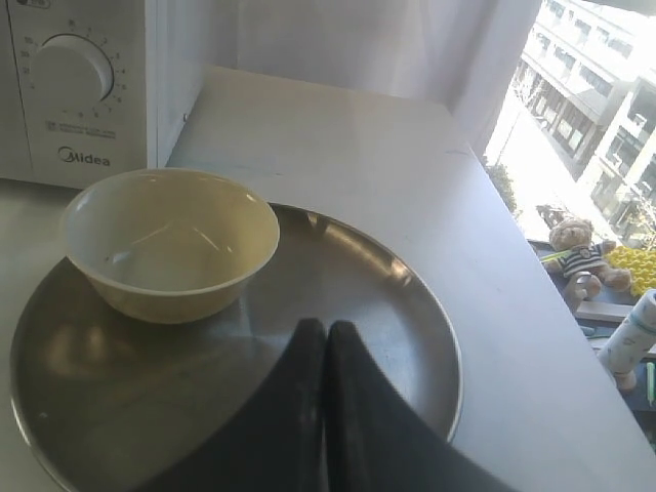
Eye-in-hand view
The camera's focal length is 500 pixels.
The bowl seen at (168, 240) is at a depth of 0.375 m.
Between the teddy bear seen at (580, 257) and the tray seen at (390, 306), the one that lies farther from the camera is the teddy bear.
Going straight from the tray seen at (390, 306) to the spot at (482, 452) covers 0.111 m.
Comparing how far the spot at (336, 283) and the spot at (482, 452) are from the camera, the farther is the spot at (336, 283).
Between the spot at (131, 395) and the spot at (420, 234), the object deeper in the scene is the spot at (420, 234).
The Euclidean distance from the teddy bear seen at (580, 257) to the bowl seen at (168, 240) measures 1.444 m.
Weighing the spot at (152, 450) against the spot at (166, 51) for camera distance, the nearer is the spot at (152, 450).
